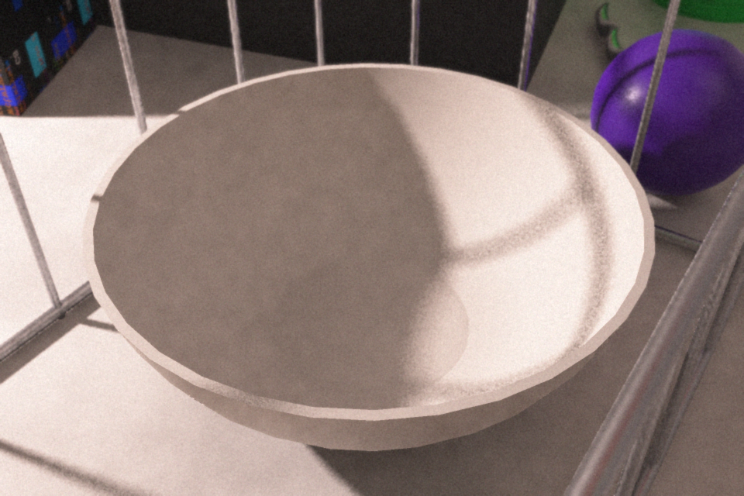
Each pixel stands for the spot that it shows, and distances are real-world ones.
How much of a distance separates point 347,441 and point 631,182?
0.123m

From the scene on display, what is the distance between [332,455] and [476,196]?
0.116 m

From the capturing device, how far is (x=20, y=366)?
276mm

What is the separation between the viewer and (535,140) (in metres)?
0.295

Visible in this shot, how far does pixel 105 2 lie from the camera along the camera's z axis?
0.464 meters

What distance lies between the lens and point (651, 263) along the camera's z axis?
225mm

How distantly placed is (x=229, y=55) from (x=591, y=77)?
0.195 metres

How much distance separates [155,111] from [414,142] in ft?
0.495

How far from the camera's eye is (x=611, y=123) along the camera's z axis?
0.320 meters

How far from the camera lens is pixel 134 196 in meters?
0.268

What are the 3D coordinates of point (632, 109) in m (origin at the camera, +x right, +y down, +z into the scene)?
(0.100, -0.053, 0.311)

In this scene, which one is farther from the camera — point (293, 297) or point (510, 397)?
point (293, 297)

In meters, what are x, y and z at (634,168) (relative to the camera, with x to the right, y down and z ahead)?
(0.101, -0.030, 0.312)

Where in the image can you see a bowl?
(368,252)

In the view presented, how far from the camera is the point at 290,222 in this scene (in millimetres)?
313

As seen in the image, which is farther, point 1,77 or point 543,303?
point 1,77

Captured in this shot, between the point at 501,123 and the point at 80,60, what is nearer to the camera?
the point at 501,123

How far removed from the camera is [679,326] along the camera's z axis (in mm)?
124
